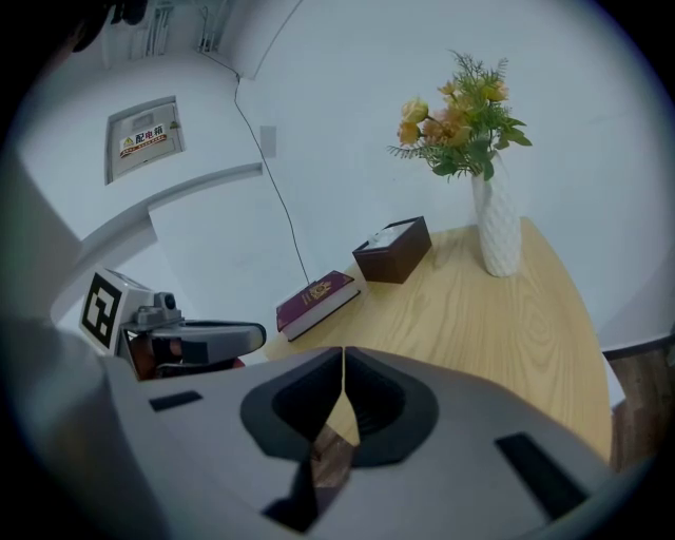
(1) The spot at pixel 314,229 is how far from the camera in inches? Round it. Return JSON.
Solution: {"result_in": 37}
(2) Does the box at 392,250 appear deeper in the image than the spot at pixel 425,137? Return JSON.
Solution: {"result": true}
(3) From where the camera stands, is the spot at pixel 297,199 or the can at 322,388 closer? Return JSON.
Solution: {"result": null}
